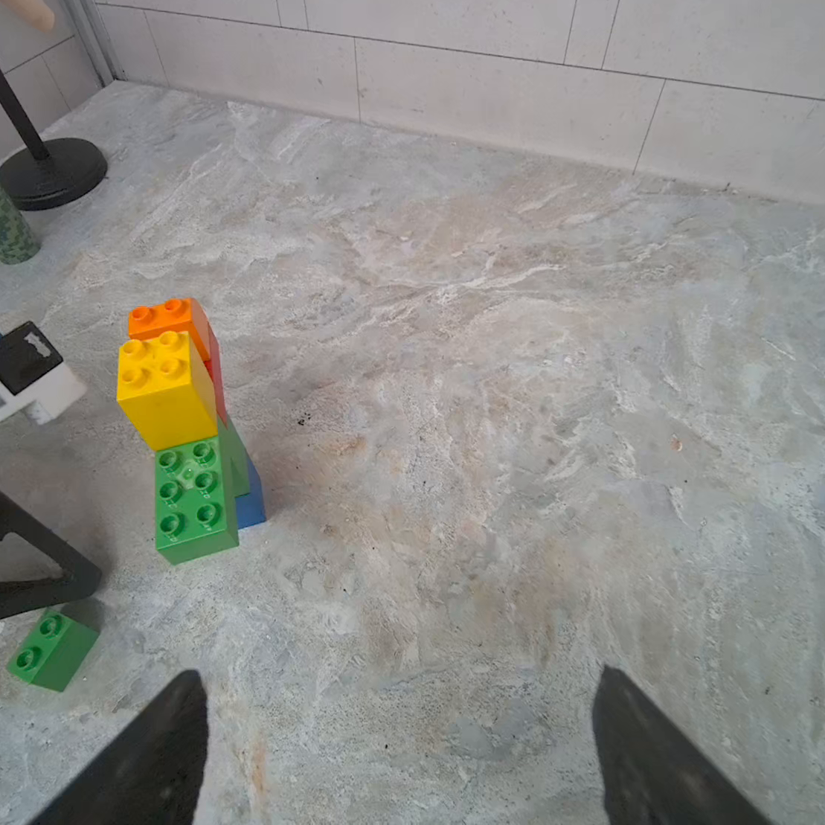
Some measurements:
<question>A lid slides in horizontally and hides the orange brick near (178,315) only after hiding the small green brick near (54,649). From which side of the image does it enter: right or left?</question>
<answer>Left</answer>
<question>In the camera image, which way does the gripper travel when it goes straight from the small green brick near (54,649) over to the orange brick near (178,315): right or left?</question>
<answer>Right</answer>
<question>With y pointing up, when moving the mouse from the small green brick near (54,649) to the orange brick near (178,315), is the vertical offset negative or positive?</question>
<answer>Positive</answer>
